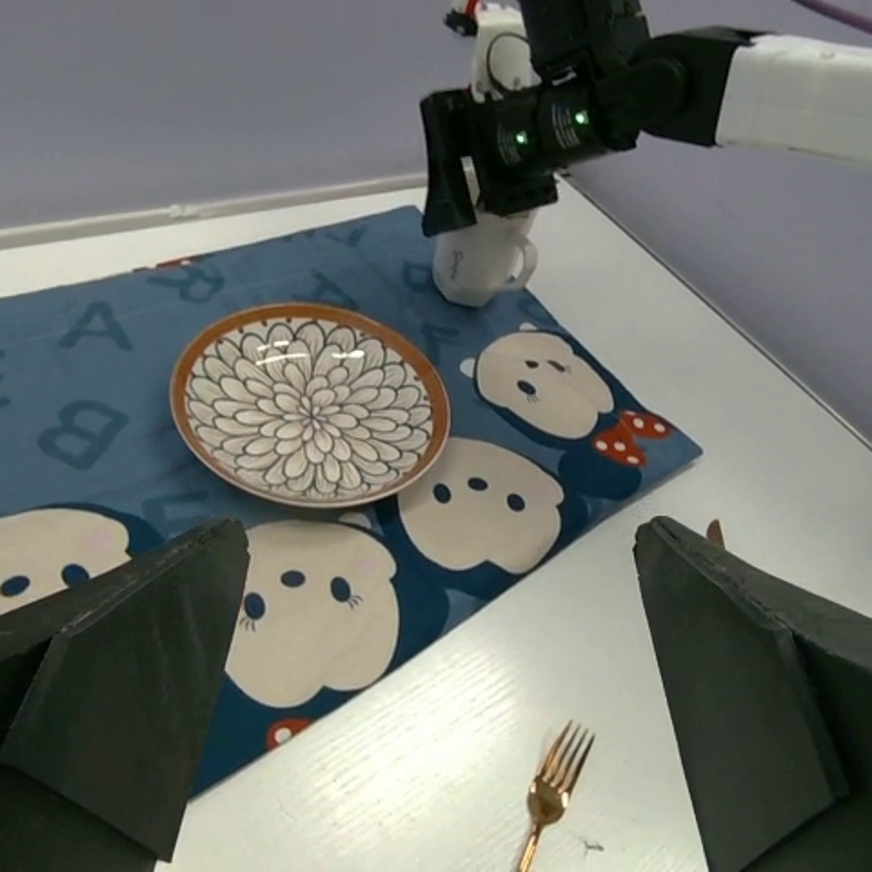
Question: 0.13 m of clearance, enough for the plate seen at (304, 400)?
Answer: no

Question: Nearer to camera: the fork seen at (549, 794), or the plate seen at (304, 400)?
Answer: fork

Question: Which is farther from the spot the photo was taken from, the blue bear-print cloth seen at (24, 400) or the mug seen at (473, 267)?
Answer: mug

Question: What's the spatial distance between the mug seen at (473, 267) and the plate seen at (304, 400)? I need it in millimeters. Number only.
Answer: 210

